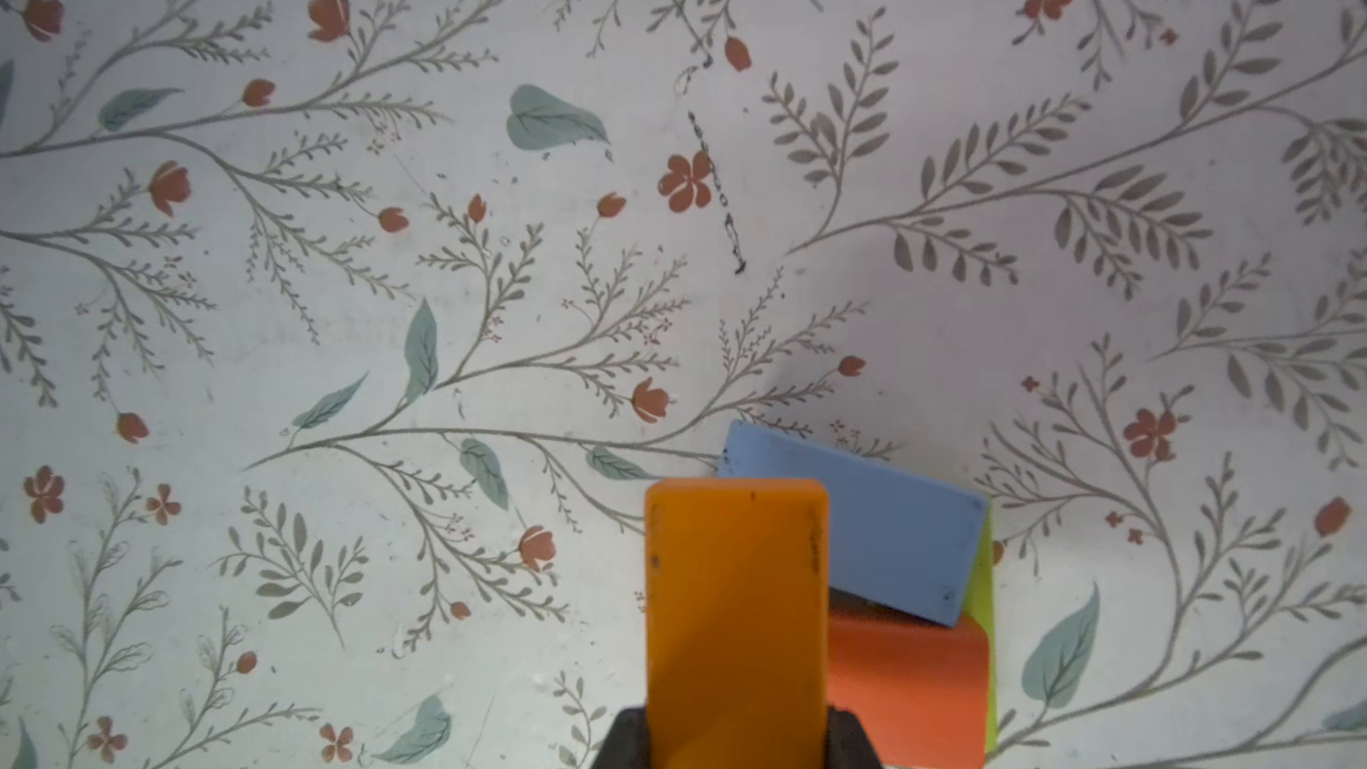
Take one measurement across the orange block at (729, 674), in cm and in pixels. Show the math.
Physical size ≈ 2.7 cm
Opposite edges: (648, 674), (826, 676)
Apparent size = √((826 - 648)² + (676 - 674)²) = 178 px
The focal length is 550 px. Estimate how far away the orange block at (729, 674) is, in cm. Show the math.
Depth = focal length × physical size / apparent size = 550 × 2.7 / 178 = 8.3 cm
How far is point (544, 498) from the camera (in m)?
0.164
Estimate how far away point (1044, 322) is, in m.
0.148
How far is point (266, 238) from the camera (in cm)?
17.5
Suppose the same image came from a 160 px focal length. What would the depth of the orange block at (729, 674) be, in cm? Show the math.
Depth = focal length × physical size / apparent size = 160 × 2.7 / 178 = 2.4 cm
